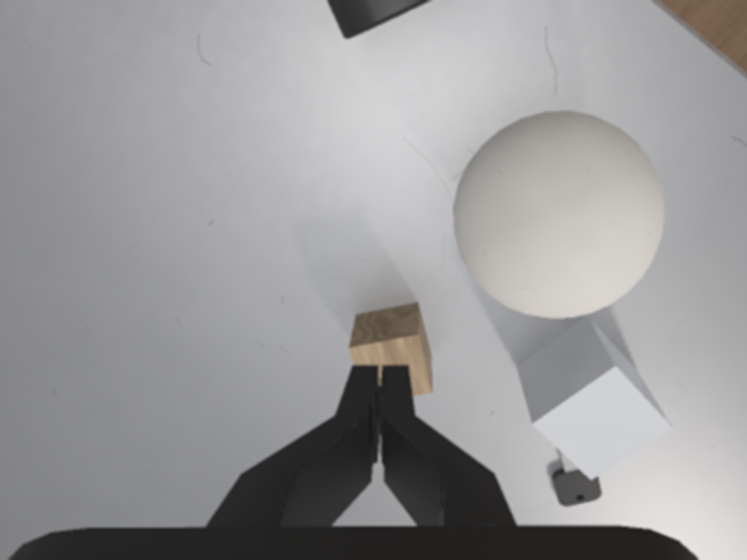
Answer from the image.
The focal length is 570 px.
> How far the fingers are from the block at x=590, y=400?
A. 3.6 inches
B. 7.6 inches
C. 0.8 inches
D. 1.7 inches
A
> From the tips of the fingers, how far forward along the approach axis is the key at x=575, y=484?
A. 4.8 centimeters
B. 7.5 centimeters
B
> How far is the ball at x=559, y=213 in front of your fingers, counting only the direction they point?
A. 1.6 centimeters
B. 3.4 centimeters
A
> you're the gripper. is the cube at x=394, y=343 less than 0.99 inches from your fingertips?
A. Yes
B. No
B
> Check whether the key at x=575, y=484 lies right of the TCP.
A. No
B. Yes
B
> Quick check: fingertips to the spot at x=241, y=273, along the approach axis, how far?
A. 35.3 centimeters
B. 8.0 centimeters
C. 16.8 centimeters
B
